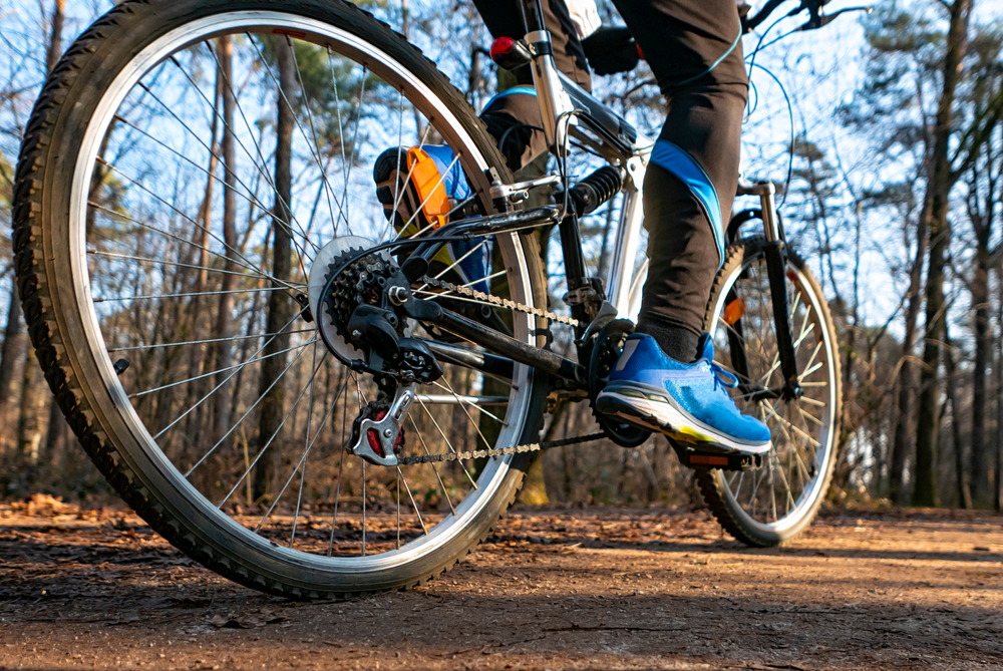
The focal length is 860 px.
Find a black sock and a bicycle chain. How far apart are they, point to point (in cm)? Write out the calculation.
Black sock: pixel (673, 340), depth ≈ 116.3 cm
Bicycle chain: pixel (495, 450), depth ≈ 110.9 cm
Difference in the image plane ≈ 27.8 cm
Depth difference = 116.3 − 110.9 = 5.4 cm
Distance = √(difference in the image plane² + depth difference²) = √(27.8² + 5.4²) = 28.3 cm
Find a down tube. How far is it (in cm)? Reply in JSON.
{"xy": [628, 237], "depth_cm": 136.6}
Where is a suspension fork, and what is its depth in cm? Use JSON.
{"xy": [778, 286], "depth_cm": 163.5}
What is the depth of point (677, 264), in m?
1.162
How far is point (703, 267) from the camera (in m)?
1.176
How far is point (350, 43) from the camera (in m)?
1.031
